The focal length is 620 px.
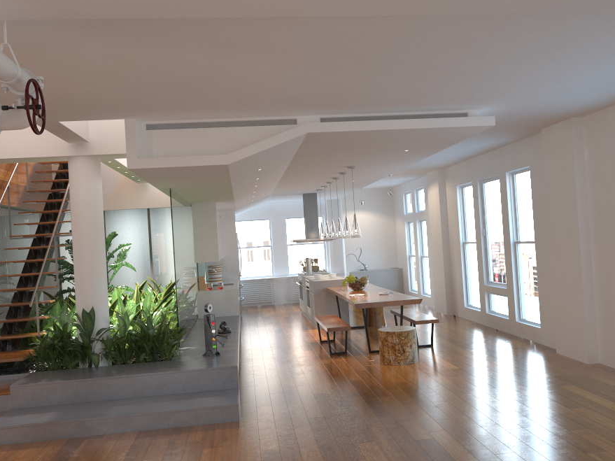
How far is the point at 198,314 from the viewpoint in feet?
33.8

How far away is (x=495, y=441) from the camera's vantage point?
4.48 meters

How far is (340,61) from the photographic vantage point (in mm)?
4075

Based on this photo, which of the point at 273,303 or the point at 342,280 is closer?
the point at 342,280

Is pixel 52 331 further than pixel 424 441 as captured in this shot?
Yes

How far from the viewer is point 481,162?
963 cm

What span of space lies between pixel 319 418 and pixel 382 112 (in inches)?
112

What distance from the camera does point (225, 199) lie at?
987cm

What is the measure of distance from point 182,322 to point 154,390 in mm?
1883

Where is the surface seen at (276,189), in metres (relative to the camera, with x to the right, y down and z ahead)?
(-0.57, -0.77, 11.52)

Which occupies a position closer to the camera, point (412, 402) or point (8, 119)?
point (8, 119)

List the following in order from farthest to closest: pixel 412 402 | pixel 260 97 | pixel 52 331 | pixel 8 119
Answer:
pixel 52 331 > pixel 412 402 > pixel 260 97 > pixel 8 119

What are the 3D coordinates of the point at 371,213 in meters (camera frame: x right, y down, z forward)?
(1.57, -0.43, 15.27)

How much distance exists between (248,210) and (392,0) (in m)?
12.5

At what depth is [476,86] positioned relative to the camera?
500 cm

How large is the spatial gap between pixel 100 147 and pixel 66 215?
466 centimetres

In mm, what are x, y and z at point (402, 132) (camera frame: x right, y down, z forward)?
(921, -947, 5969)

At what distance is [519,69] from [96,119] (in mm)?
3526

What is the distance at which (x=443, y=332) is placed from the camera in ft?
31.1

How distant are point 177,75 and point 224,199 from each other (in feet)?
18.2

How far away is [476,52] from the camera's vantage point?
4.05 metres

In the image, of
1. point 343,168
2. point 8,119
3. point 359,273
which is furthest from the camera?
point 359,273

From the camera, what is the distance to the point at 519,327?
865 cm
